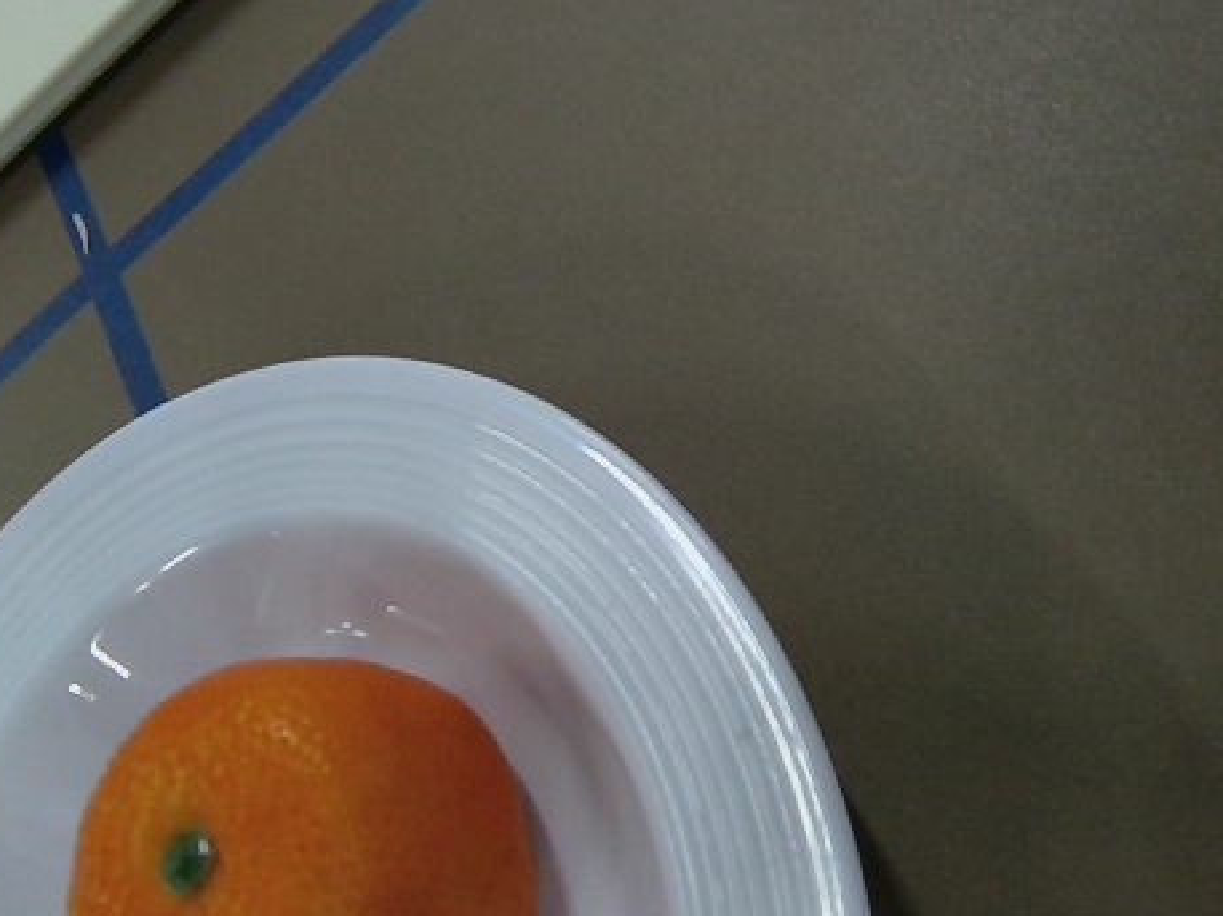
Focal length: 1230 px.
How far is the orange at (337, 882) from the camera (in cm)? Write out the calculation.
True size ≈ 6.7 cm
Edge pixels: (73, 882), (535, 882)
Apparent size = 535 - 73 = 462 px
Distance = focal length × true size / apparent size = 1230 × 6.7 / 462 = 17.8 cm
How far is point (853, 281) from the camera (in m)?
0.23
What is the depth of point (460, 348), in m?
0.26
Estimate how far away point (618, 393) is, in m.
0.24
